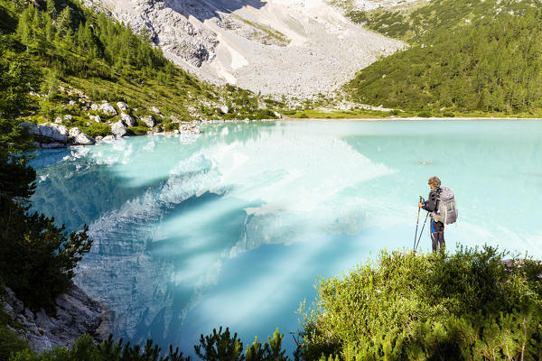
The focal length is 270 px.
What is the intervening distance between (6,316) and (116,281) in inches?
240

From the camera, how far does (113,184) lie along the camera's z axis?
2391cm

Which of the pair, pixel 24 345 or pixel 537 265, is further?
pixel 537 265

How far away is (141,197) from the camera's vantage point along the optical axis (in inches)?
818

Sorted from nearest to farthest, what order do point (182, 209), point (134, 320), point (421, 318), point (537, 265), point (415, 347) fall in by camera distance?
1. point (415, 347)
2. point (421, 318)
3. point (537, 265)
4. point (134, 320)
5. point (182, 209)

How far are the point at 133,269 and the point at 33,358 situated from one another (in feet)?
29.1

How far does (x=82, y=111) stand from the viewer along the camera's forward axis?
5997cm

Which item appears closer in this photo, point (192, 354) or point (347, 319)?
point (347, 319)

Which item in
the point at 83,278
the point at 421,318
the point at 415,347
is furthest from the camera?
the point at 83,278

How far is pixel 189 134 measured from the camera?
2566 inches

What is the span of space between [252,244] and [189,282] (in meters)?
4.17

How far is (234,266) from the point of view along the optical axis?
11.7m

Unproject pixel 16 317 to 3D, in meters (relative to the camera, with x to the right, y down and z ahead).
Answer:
(-4.62, 2.49, 4.88)

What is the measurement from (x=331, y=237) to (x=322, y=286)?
7.65 metres

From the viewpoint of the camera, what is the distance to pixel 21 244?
627 cm

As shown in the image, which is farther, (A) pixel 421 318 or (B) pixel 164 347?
(B) pixel 164 347

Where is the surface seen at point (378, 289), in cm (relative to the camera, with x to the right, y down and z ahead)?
(286, 288, 711)

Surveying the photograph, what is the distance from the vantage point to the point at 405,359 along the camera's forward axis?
3.97 metres

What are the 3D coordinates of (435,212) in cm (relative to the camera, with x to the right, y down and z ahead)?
(558, 109, 910)

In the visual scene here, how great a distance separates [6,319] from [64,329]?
8.66 ft

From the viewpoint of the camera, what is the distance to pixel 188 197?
2100cm

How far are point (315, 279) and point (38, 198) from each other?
2061 cm

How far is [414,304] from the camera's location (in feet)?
18.6
